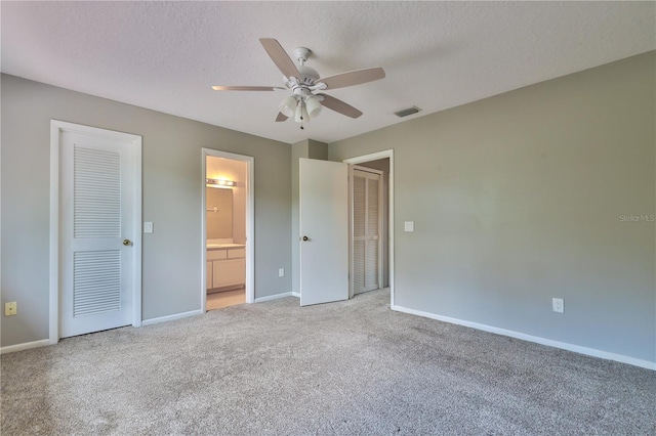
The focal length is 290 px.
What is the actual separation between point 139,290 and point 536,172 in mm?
4113

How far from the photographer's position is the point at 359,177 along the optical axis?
4.64 m

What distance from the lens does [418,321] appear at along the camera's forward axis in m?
3.25

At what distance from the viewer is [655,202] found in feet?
7.00

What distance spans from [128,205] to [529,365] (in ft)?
13.0

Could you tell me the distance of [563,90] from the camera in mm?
2504

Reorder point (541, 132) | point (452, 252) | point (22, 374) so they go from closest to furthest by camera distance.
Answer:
point (22, 374) → point (541, 132) → point (452, 252)

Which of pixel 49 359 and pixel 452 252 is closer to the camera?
pixel 49 359

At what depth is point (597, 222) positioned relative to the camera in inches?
92.5

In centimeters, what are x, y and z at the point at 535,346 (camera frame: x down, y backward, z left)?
(113, -255, -182)

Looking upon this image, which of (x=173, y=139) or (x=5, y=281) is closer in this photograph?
(x=5, y=281)

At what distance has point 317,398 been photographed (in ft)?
5.93

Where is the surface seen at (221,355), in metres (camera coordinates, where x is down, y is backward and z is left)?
(1.15, -2.42, 0.88)

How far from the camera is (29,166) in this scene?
2.55m

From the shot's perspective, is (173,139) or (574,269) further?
(173,139)

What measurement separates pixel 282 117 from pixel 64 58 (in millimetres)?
1685

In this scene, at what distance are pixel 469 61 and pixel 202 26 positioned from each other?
1.97m

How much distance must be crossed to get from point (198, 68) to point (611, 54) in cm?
318

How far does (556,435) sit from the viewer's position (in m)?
1.50

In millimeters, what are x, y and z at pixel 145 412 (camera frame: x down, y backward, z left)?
(1129, -1680, 1058)

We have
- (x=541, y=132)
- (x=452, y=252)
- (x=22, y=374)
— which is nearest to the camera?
(x=22, y=374)

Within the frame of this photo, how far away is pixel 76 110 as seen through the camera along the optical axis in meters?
2.77

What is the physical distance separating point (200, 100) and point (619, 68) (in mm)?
3639
